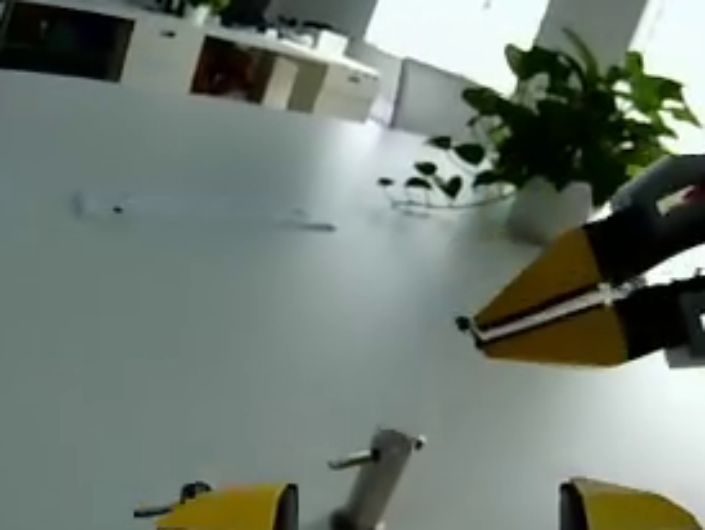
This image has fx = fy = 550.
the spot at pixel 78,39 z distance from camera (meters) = 3.97
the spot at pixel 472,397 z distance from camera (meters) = 0.41
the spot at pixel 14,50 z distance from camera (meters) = 3.80
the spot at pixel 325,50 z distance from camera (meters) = 3.76
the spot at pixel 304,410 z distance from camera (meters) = 0.34
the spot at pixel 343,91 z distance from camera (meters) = 3.29
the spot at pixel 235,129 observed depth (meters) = 0.91
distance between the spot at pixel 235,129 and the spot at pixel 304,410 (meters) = 0.67
